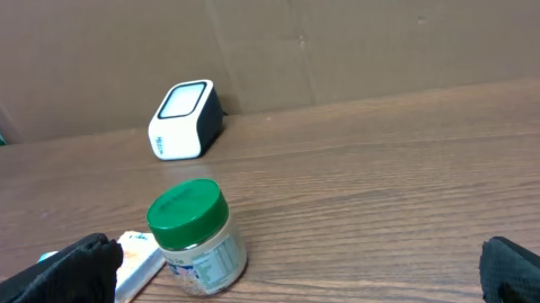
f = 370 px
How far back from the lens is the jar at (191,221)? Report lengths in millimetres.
approx. 291 millimeters

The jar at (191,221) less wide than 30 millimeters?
no

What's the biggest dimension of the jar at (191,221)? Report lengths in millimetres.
approx. 100 millimeters

